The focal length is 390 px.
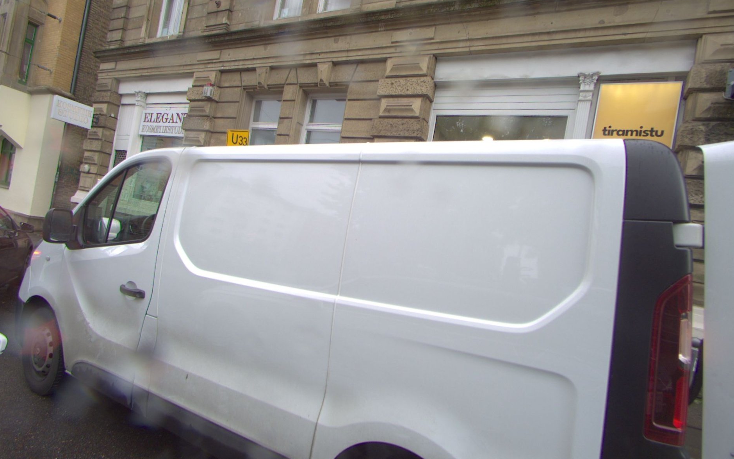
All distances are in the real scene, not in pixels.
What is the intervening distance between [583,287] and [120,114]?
13.3m

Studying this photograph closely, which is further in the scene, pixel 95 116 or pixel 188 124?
pixel 95 116

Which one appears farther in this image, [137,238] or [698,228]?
[137,238]

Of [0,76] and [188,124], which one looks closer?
[188,124]

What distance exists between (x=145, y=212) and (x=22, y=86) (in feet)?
52.7

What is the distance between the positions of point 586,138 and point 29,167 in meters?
17.3

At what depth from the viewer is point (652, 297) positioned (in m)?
1.14

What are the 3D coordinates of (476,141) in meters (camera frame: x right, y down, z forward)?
(0.39, -0.30, 1.37)

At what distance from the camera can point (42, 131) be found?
13.1 m

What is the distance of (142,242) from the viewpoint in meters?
2.53

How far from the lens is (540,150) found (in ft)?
3.95

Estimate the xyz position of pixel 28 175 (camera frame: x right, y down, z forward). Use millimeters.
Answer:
(-11637, -1773, 13318)

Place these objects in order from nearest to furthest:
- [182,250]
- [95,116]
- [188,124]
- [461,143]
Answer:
[461,143] → [182,250] → [188,124] → [95,116]

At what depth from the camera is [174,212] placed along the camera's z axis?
2271 millimetres

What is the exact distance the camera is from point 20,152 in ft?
45.1

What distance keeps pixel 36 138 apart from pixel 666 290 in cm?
1744

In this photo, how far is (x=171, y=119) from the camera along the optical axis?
1002 centimetres

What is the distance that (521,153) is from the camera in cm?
144

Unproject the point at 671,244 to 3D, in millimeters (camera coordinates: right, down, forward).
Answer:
(966, 46, 1219)

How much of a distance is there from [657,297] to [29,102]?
60.5 ft

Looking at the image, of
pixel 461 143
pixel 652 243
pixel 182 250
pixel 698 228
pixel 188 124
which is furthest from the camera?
pixel 188 124

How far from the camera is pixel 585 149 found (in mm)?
1162

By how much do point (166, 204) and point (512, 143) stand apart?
6.48ft
